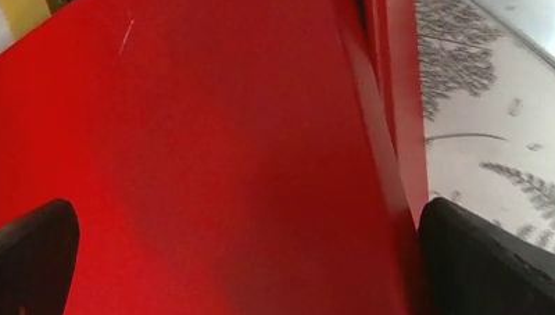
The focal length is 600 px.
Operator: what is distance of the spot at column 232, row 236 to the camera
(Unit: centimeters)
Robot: Around 15.5 centimeters.
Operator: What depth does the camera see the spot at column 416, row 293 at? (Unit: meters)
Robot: Roughly 0.133 meters.
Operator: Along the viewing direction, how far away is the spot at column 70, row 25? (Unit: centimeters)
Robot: About 18.5 centimeters.
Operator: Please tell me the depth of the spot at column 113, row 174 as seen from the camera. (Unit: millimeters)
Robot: Approximately 179 millimeters.
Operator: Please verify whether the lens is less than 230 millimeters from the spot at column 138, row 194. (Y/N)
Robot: Y.
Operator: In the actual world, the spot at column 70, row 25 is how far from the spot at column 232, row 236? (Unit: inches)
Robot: Straight line: 3.4 inches.
